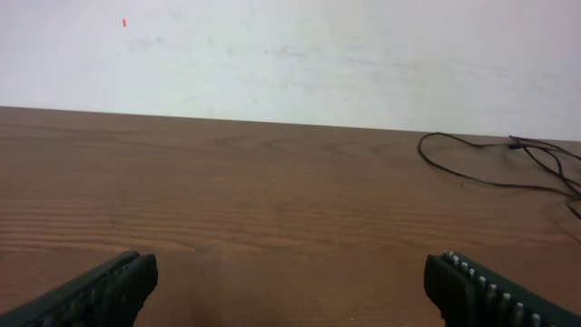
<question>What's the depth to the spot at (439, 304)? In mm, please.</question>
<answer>approximately 94 mm</answer>
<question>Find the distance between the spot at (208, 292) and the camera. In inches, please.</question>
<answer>approximately 10.6 in</answer>
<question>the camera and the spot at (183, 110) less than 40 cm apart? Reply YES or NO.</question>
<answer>NO</answer>
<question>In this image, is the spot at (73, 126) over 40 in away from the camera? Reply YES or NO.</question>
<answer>NO</answer>
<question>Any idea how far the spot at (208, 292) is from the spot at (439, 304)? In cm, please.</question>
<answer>approximately 22.7 cm</answer>
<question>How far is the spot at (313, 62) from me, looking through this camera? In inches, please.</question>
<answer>approximately 22.4 in</answer>
